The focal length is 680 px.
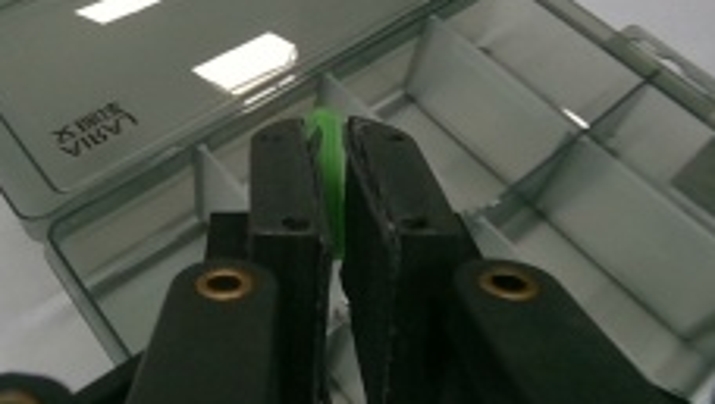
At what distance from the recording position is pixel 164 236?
21.6cm

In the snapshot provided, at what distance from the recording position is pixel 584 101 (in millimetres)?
256

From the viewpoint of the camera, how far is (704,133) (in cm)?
24.2

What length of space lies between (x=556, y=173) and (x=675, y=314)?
0.180ft

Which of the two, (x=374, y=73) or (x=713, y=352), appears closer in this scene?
(x=713, y=352)

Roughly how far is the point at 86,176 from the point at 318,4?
0.129 meters

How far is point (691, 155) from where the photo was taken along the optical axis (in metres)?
0.248

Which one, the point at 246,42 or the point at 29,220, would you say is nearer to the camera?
the point at 29,220

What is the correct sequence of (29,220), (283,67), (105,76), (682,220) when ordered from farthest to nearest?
(283,67) → (105,76) → (682,220) → (29,220)

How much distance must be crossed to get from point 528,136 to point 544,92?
3.6 centimetres

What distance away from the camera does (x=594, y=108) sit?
254 millimetres

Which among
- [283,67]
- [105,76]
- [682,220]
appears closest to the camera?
[682,220]

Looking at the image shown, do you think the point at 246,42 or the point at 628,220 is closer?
the point at 628,220

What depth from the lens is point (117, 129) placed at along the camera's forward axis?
0.704 ft

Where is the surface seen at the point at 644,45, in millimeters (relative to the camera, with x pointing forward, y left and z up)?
(256, -101, 57)

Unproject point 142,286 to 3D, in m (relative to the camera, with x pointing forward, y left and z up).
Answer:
(0.207, 0.067, -0.026)

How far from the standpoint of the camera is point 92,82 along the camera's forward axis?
233 millimetres

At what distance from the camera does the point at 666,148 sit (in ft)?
0.832

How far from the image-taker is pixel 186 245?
0.216 m

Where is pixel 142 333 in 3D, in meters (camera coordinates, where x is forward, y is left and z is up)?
(0.200, 0.064, -0.039)

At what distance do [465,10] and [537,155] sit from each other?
0.062 metres

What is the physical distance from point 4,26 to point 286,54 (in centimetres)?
10.9

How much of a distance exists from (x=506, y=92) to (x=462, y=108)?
0.071 feet
